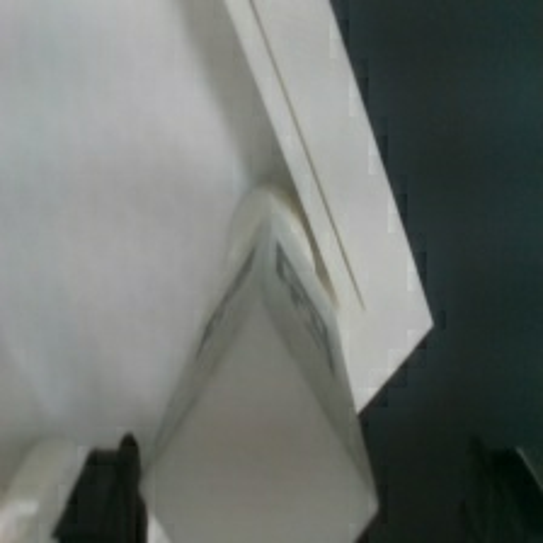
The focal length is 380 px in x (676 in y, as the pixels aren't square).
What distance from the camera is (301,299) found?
3.77 inches

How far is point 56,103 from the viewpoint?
147 mm

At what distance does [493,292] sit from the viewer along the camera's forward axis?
18.2 centimetres

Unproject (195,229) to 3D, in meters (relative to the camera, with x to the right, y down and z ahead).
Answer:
(-0.034, -0.009, 0.161)

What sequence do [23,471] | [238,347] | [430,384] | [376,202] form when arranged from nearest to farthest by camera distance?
[238,347]
[376,202]
[23,471]
[430,384]

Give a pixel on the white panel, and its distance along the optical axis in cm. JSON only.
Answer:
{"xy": [110, 219], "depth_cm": 15.7}

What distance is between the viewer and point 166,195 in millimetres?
157

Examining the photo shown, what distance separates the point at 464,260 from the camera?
177mm

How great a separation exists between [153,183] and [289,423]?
4.23 inches

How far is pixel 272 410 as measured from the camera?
0.223ft

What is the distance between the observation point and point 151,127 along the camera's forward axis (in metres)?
0.15

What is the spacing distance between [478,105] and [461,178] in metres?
0.02

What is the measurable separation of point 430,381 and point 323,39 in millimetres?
113

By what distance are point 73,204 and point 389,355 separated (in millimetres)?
130

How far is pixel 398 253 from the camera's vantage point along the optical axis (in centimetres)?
14.3

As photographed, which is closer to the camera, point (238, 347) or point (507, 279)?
point (238, 347)

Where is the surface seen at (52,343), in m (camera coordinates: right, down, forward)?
(-0.095, 0.018, 0.164)

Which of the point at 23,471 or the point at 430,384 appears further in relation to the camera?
the point at 430,384
